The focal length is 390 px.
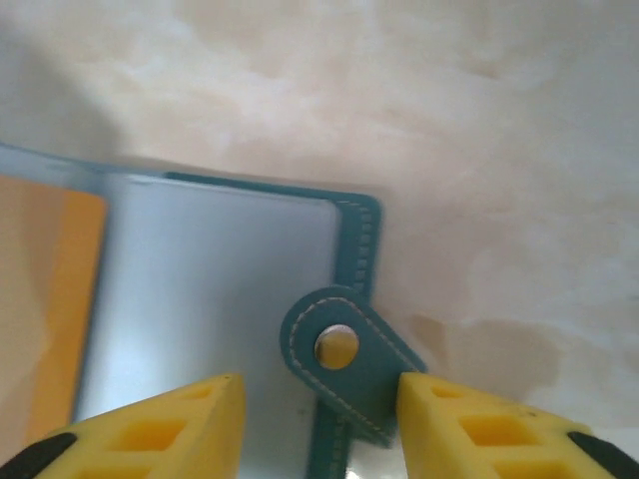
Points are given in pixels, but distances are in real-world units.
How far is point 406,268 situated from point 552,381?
0.156 ft

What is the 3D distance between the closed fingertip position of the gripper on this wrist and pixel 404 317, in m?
0.029

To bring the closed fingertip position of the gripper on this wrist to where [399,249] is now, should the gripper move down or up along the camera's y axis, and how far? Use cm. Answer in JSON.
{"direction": "up", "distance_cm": 3.4}

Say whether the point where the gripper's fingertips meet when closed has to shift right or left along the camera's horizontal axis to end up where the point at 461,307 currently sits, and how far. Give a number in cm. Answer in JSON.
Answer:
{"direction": "right", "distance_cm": 3.6}

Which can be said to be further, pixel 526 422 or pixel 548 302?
pixel 548 302

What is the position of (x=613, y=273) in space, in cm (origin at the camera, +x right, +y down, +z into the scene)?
(7.5, 0.8, 9.9)

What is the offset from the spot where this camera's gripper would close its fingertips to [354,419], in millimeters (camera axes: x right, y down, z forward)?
(8, 6, -1)

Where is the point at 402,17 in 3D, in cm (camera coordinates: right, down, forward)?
(2.2, -5.9, 10.2)

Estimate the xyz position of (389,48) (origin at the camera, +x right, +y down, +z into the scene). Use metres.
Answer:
(0.018, -0.051, 0.102)

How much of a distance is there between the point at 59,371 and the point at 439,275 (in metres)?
0.098

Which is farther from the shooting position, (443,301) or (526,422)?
(443,301)

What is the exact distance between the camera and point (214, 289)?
10.1 cm

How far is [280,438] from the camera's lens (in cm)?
10.2

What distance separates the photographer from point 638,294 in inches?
3.88

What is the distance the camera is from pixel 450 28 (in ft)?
0.331

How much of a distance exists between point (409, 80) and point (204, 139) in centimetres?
5.7

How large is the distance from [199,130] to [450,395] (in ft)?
0.294

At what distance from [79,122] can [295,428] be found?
0.336 ft

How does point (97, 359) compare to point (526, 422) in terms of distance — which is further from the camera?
point (97, 359)

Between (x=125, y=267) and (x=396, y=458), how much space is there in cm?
8.8

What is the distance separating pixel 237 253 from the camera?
10.0 cm

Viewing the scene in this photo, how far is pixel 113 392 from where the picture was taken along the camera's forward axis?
102 mm

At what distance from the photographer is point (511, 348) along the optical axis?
0.101 metres

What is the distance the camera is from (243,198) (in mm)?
101

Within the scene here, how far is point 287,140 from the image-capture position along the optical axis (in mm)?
104
